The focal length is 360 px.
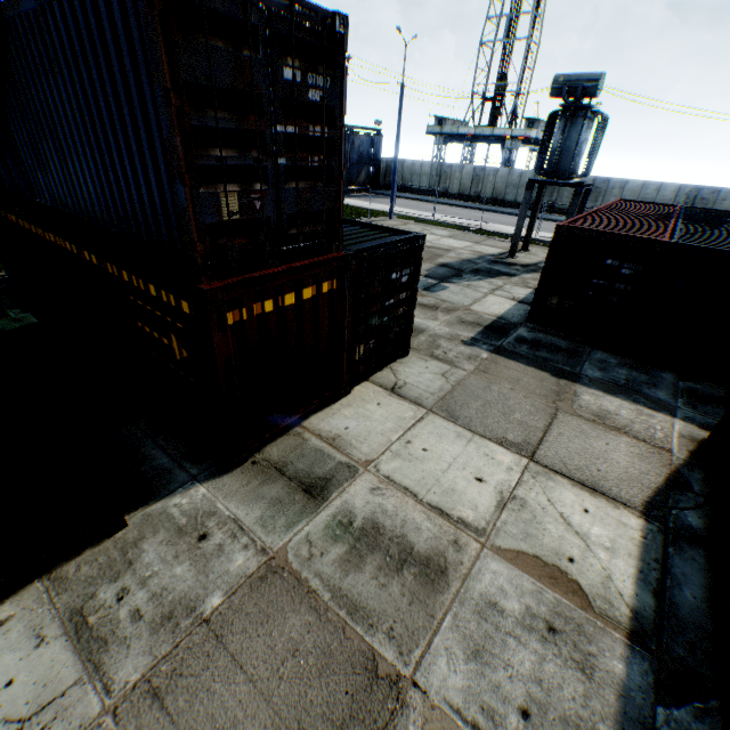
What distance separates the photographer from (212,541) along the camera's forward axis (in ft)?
15.8

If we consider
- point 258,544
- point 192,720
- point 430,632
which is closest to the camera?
point 192,720

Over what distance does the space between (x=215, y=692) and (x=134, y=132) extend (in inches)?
238

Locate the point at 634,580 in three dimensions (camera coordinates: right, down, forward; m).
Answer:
(3.48, 2.77, 4.71)

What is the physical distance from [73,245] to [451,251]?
1648 cm

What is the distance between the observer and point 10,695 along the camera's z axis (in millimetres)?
3414

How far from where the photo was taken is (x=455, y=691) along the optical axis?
3629mm

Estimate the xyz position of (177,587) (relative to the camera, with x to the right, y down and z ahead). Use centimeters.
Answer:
(-221, 263, 430)

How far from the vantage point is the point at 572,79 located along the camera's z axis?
1417 cm

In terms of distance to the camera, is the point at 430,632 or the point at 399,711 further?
the point at 430,632

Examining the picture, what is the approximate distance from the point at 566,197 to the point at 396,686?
39257mm

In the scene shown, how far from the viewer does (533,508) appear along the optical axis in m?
5.57

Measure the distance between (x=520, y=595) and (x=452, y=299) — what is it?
10.2 meters

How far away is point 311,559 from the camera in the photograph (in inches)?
185

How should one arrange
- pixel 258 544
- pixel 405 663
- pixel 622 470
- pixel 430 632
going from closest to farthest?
1. pixel 405 663
2. pixel 430 632
3. pixel 258 544
4. pixel 622 470

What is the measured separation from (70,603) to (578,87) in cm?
2024

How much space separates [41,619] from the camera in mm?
3945

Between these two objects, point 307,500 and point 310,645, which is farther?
point 307,500

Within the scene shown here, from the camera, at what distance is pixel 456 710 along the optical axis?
11.5 ft

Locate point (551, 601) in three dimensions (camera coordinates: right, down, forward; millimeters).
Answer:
(2257, 2865, 4418)

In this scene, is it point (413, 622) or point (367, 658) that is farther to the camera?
point (413, 622)

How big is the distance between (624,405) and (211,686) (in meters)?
8.81

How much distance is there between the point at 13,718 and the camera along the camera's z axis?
3285 millimetres
